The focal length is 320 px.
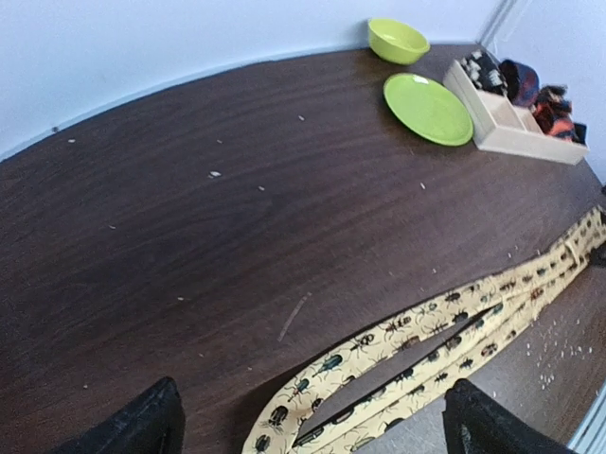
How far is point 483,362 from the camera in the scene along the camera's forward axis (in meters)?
0.30

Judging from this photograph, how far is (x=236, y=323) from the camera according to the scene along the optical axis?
278 millimetres

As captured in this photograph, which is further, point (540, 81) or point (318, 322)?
point (540, 81)

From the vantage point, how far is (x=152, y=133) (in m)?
0.35

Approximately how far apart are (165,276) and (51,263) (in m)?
0.14

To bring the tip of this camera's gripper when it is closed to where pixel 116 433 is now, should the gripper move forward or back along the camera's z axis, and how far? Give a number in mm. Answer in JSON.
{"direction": "back", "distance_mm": 36}

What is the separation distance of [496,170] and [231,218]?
0.40 meters

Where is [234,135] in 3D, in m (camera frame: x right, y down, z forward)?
(-0.093, -0.123, 0.366)

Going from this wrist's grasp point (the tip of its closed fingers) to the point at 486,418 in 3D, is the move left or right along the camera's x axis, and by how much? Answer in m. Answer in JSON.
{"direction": "right", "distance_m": 0.046}

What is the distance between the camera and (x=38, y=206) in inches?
11.06

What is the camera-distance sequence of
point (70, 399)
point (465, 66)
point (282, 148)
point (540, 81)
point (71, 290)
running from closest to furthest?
point (70, 399) < point (71, 290) < point (282, 148) < point (465, 66) < point (540, 81)

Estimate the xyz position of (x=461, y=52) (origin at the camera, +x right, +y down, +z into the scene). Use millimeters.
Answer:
(346, -424, 593)

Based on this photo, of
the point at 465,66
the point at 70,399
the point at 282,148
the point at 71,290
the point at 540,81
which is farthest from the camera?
the point at 540,81

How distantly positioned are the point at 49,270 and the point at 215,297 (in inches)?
7.47

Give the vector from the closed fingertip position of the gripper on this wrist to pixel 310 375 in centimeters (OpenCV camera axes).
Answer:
(-0.2, 7.2, 17.6)

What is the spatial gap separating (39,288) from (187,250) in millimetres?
175

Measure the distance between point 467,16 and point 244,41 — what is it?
0.55m

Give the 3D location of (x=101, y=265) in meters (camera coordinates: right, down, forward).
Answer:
(-0.210, 0.029, 0.273)

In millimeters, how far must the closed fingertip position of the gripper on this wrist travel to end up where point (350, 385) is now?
201

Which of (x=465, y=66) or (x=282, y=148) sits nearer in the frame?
(x=282, y=148)

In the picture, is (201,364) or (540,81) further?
(540,81)

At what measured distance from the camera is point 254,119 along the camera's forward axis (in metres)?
0.38

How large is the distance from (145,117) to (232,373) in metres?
0.33

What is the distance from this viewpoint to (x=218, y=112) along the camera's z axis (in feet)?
1.24

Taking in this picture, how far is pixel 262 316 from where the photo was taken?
285 millimetres

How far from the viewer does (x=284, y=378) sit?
265 millimetres

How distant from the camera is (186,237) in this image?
11.93 inches
